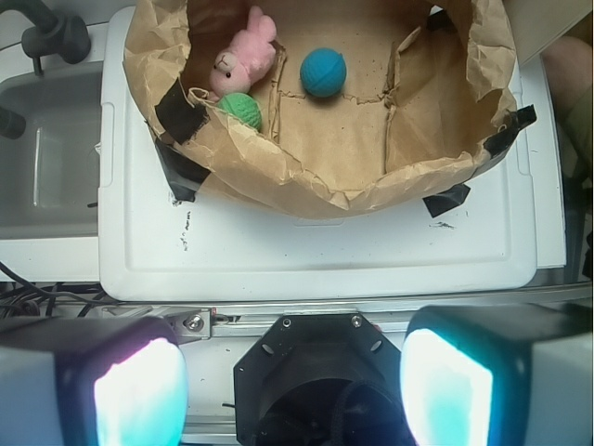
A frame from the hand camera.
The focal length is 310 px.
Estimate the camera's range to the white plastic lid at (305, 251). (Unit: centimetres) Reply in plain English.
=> 28.1 cm, roughly.
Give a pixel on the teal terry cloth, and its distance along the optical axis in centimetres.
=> No teal terry cloth in view, so I can't say.
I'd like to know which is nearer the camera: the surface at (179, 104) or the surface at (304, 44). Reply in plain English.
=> It looks like the surface at (179, 104) is nearer.
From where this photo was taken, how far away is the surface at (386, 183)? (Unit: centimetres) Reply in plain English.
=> The surface at (386, 183) sits about 16.3 cm away.
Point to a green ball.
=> (242, 108)
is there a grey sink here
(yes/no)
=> yes
